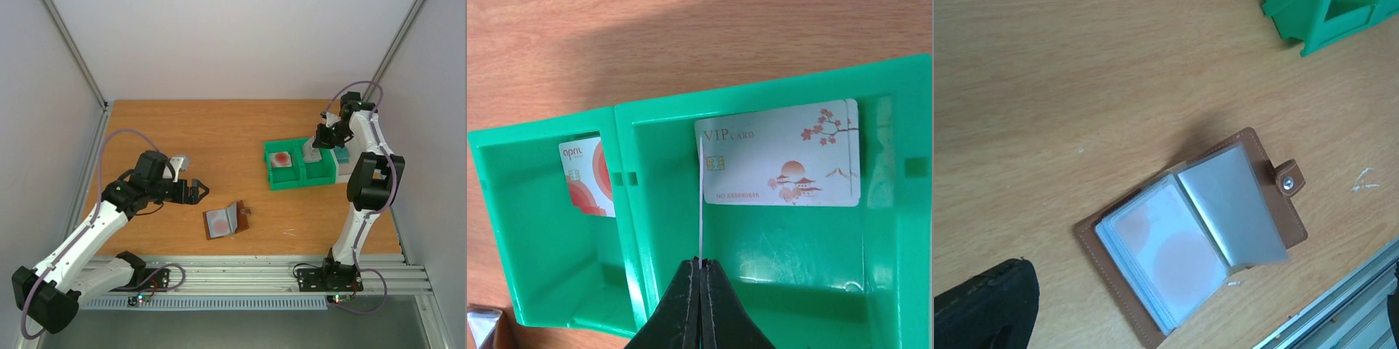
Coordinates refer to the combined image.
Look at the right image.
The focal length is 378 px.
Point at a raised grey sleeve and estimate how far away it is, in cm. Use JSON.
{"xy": [1233, 209], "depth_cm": 28.4}
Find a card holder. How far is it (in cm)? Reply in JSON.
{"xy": [1119, 296], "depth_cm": 26.0}
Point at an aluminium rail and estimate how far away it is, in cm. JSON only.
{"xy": [1357, 296], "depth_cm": 38.9}
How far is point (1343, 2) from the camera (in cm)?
42.1
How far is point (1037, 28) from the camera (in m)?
0.265
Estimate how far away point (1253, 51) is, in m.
0.363
